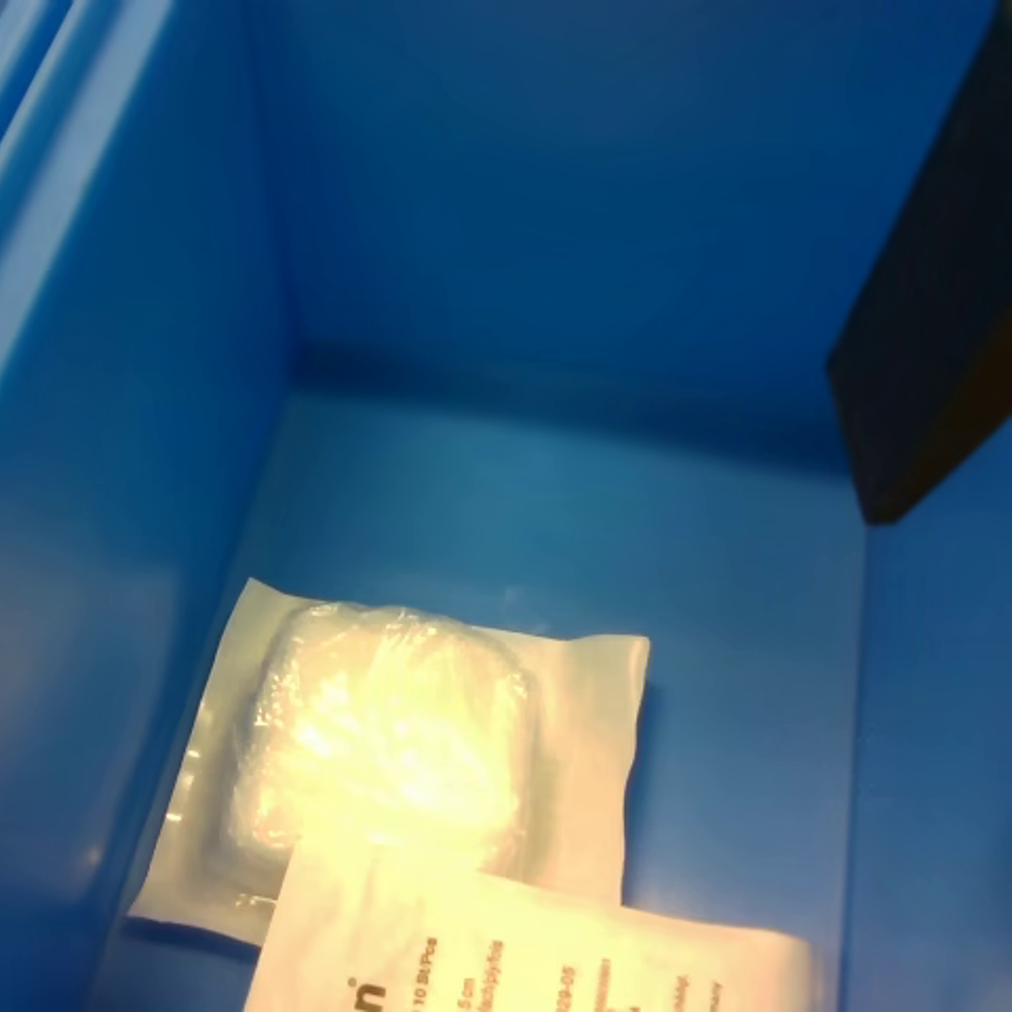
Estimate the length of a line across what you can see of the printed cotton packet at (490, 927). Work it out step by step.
Actual span: about 8.8 cm
Endpoints: (273, 927), (755, 927)
Span in pixels = 755 - 273 = 482 px
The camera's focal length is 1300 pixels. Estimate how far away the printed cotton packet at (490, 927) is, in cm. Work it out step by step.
Distance = focal length * actual span / span in pixels = 1300 * 8.8 / 482 = 23.7 cm
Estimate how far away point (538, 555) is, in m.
0.291
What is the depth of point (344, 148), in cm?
26.0
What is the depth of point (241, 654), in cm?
27.2
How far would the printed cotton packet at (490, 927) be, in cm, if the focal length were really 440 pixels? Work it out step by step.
Distance = focal length * actual span / span in pixels = 440 * 8.8 / 482 = 8.0 cm
